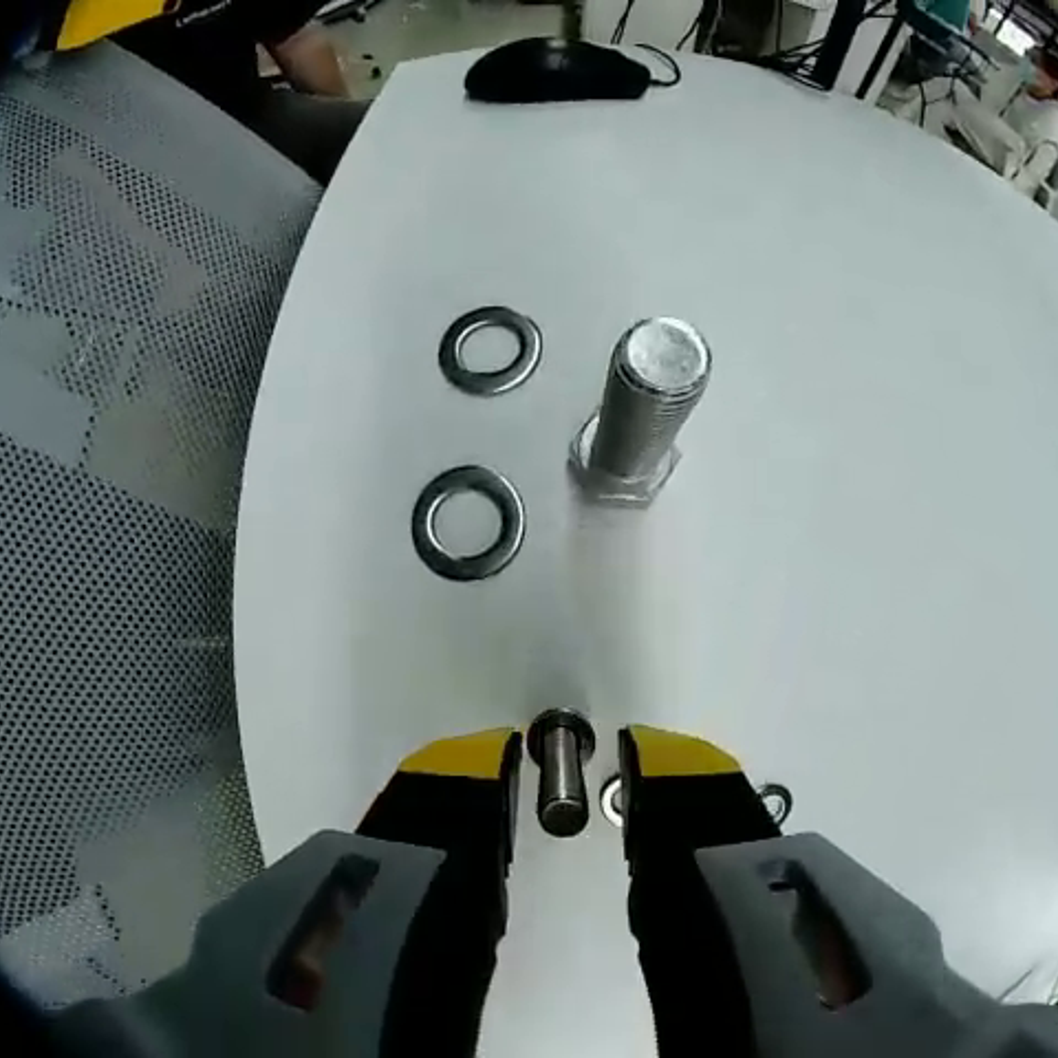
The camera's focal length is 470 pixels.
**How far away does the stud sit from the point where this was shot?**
88 millimetres

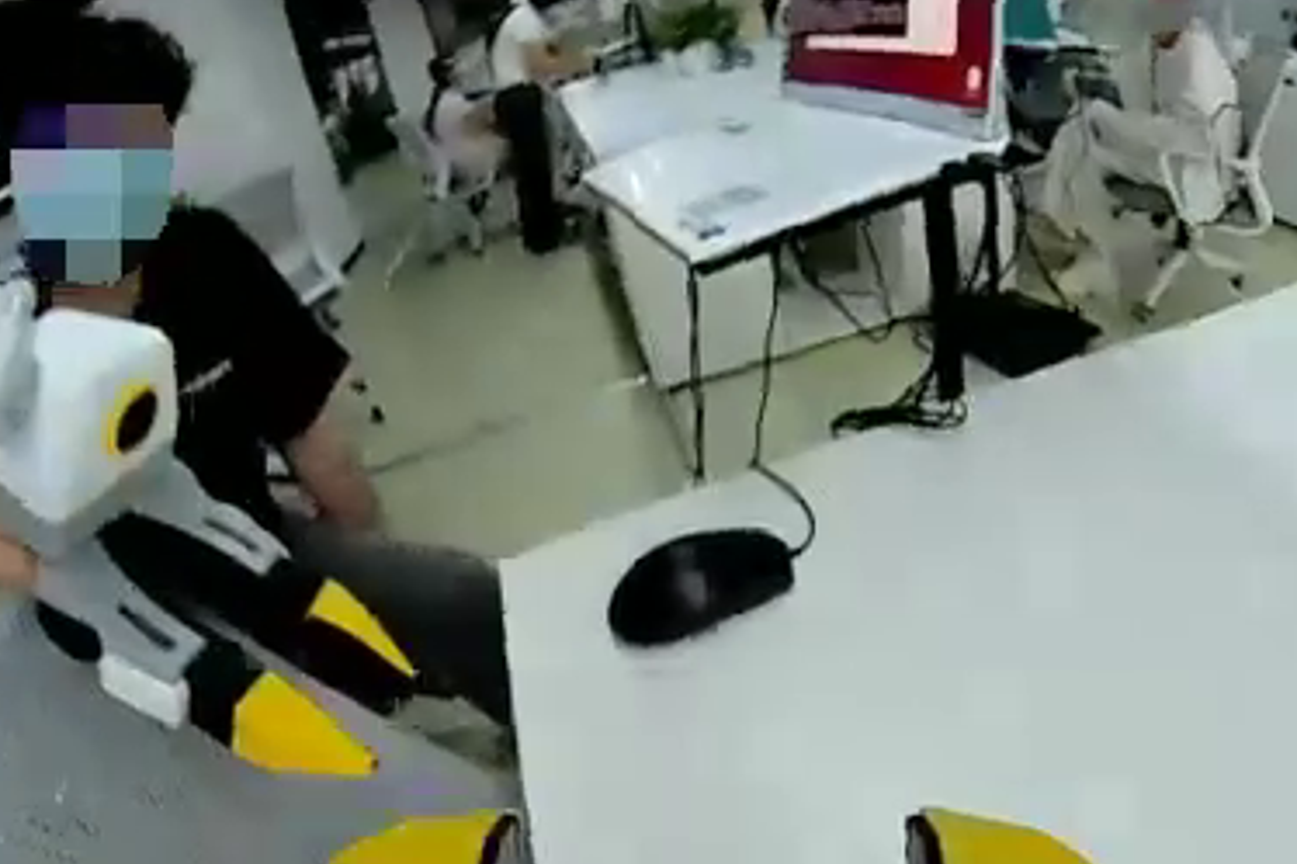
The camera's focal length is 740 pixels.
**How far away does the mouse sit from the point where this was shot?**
419 millimetres

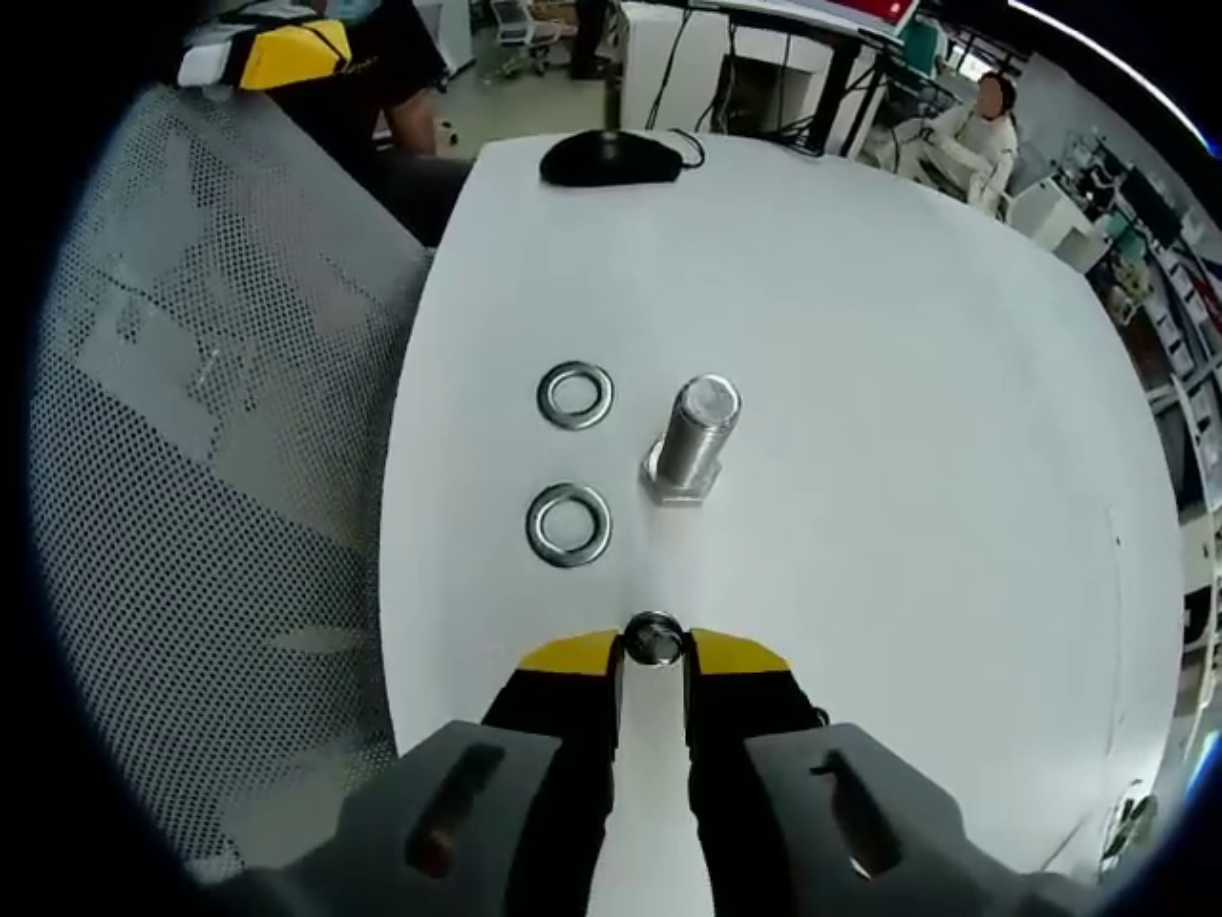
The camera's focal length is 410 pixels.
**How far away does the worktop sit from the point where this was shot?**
196 millimetres

